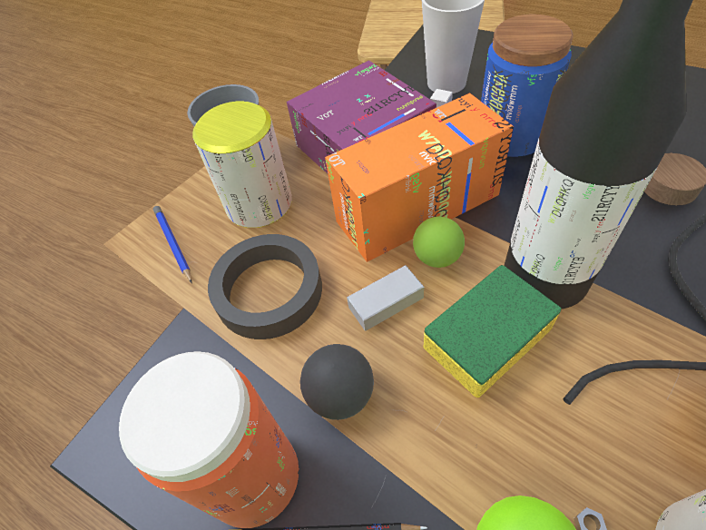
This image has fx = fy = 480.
The depth of the ball @ (x=438, y=241) exceeds that of point (x=548, y=250) by 5.8 cm.
Of point (x=334, y=188) and point (x=318, y=463), the one nearer the lens is point (x=318, y=463).
Measured from the camera, the sponge @ (x=490, y=329) is 37.8 cm away.
Checking point (x=231, y=523) against point (x=617, y=245), the farther from the camera turns out to be point (x=617, y=245).
Depth-wise, point (x=78, y=218) exceeds point (x=507, y=257) by 136.2 cm.
